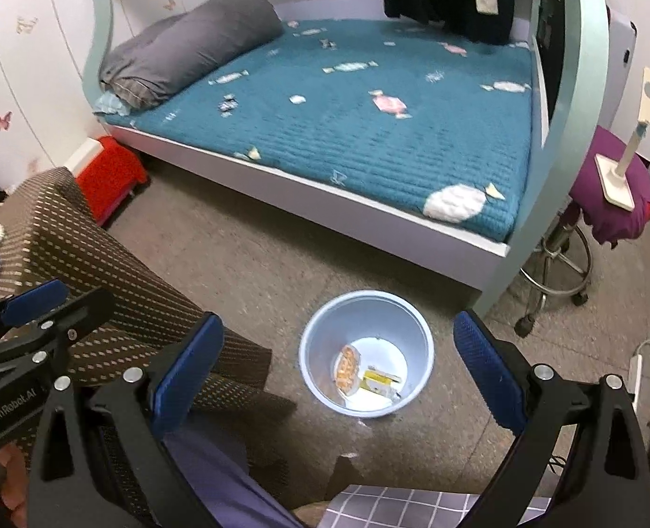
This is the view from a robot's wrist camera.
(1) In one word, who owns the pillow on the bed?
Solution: Unknown
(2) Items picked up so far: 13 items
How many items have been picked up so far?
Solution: 13 items
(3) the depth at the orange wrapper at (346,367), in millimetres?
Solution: Roughly 716 mm from the viewpoint.
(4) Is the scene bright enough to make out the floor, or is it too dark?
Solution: Bright enough
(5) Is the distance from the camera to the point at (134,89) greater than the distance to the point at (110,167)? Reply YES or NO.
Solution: NO.
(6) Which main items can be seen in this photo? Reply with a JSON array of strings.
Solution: ["bed", "pillow", "bucket", "wheeled stool", "patterned cloth", "gripper jaws"]
